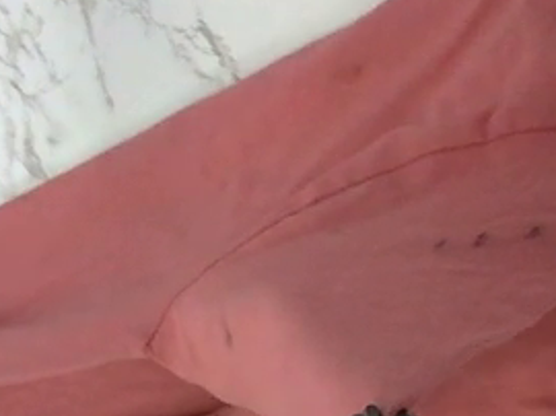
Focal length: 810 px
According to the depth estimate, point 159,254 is 41 centimetres from the camera.
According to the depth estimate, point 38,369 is 44 centimetres from the camera.
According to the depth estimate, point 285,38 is 37 centimetres from the camera.
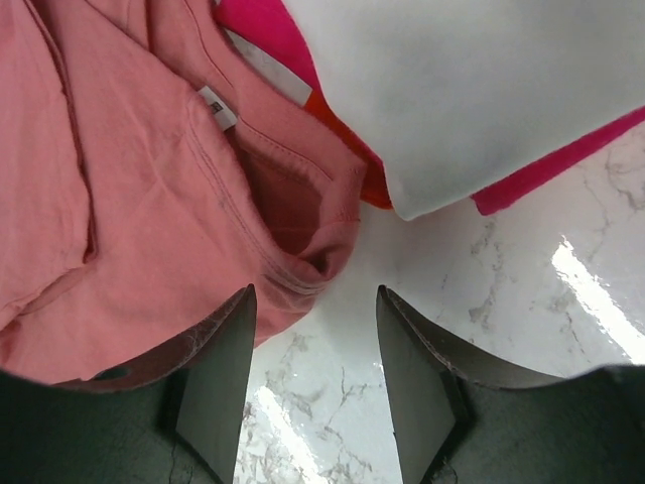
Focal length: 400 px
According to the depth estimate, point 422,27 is 6 centimetres from the camera.
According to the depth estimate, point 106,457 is 5 centimetres from the camera.
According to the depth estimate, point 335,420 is 17 centimetres from the camera.
